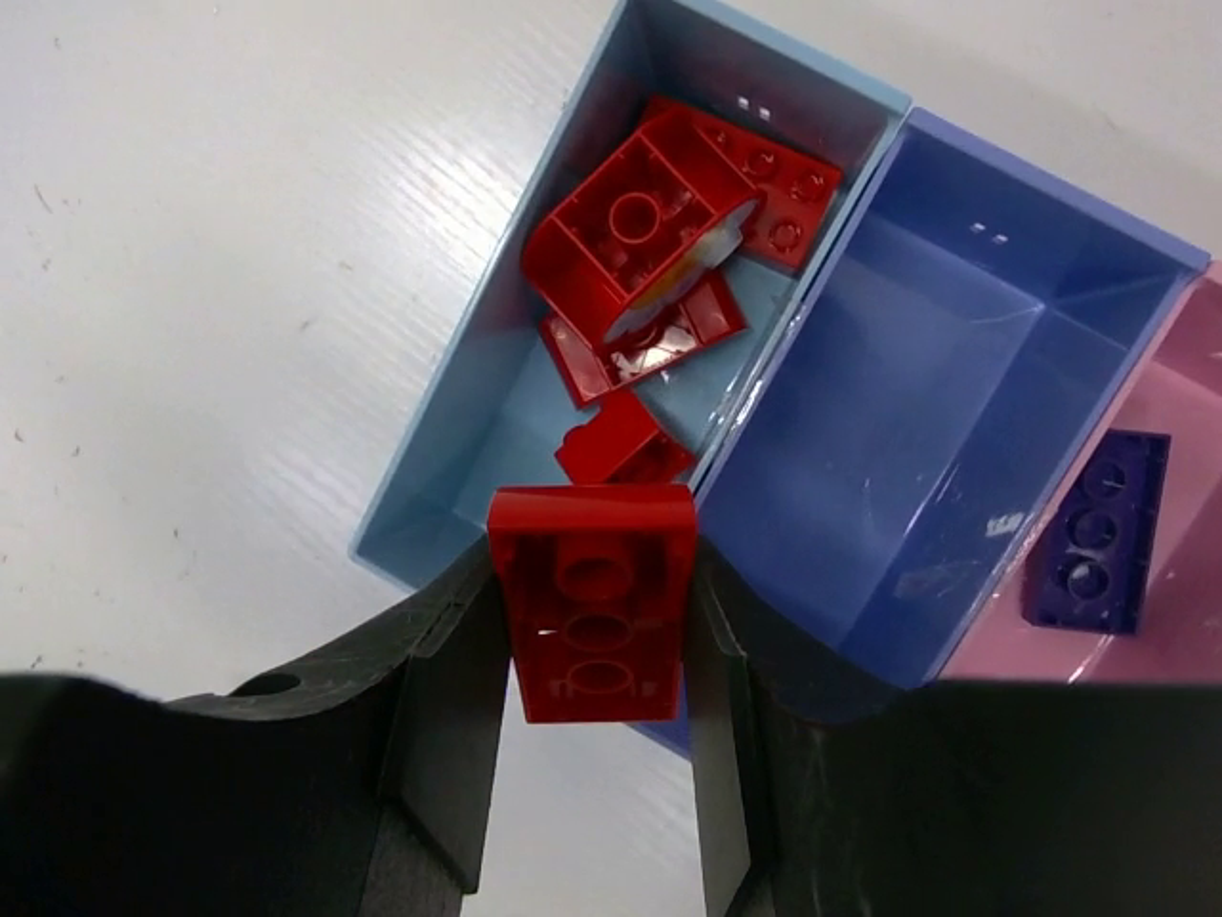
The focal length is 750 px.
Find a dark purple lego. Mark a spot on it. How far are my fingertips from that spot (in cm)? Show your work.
Where the fingertips would meet: at (598, 549), depth ≈ 14.9 cm
Dark purple lego: at (1100, 533), depth ≈ 22.9 cm
Forward = object depth - fingertip depth = 22.9 - 14.9 = 8.0 cm
Right of the fingertips ≈ 15.2 cm
Down from the fingertips ≈ 0.6 cm
Straight-line distance = √(forward² + right² + down²) = √(8.0² + 15.2² + 0.6²) = 17.2 cm
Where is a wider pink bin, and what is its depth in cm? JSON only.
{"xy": [1173, 396], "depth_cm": 23.4}
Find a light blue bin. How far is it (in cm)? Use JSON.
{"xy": [493, 415], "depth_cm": 25.6}
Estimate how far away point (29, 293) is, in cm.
28.7
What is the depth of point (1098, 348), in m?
0.189
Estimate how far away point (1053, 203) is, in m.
0.170
